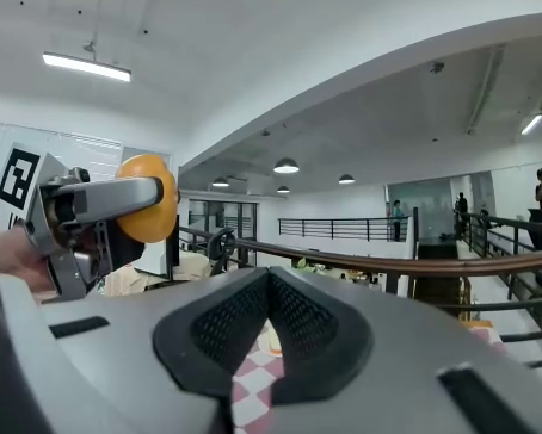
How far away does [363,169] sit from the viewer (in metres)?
5.503

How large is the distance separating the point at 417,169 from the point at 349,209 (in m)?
2.753

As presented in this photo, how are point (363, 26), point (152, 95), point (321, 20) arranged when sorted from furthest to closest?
point (152, 95), point (321, 20), point (363, 26)

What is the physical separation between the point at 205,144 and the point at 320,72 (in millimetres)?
1834

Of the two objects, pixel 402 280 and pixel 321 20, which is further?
pixel 402 280

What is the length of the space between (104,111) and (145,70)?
3.384 ft

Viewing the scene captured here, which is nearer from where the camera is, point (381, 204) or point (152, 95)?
point (152, 95)

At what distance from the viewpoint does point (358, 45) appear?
763mm

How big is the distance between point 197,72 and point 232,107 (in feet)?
4.979

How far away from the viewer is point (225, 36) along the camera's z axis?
168.7 centimetres

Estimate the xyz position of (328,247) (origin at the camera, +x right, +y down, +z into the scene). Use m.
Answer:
(2.272, 1.237, 7.045)

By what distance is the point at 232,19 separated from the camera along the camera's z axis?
1430 millimetres

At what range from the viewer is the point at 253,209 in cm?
779.8

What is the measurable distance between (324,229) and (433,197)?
417.6 cm

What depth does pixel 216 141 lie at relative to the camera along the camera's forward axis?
6.730ft

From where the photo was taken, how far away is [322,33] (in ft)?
3.077

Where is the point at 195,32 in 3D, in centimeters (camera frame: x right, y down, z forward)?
(-107.3, -250.5, 157.4)

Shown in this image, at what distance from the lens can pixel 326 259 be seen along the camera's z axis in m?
1.114

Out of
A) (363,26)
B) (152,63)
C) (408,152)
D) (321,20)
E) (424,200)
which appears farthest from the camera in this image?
(424,200)

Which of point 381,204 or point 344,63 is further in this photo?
point 381,204

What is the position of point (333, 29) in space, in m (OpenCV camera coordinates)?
(0.496, -1.381, 0.864)

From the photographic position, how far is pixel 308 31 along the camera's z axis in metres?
1.028

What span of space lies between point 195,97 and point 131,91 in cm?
125.8
